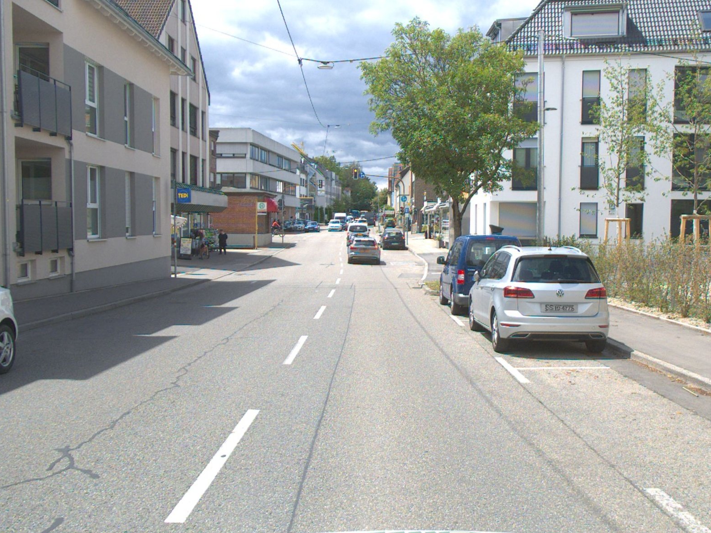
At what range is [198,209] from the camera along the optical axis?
4442 cm

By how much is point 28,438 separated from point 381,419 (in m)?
2.98

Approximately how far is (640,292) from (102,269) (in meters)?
15.5

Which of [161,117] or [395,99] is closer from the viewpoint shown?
[395,99]

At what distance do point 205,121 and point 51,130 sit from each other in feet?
106

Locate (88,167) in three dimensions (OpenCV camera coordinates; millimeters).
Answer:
(-7855, -2790, 21925)

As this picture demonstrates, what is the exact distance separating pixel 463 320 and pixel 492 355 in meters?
4.77

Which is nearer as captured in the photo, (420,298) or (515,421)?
(515,421)

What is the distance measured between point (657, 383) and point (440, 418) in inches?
130

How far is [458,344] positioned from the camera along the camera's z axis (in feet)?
39.3

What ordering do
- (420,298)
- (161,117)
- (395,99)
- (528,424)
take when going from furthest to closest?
(161,117) > (395,99) > (420,298) > (528,424)

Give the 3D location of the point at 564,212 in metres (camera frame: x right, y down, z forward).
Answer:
(9.93, -2.46, 34.43)

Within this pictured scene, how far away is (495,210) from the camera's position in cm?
3585

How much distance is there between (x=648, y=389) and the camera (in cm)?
845

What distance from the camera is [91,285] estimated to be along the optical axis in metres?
21.7

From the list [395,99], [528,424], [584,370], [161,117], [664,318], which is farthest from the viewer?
[161,117]

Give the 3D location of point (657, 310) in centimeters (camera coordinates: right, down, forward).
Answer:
(635, 88, 1512)

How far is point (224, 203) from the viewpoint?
50566mm

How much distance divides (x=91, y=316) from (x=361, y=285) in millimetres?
11578

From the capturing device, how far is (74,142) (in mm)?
20365

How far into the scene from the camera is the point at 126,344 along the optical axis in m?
11.9

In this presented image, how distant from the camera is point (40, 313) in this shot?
1547 cm
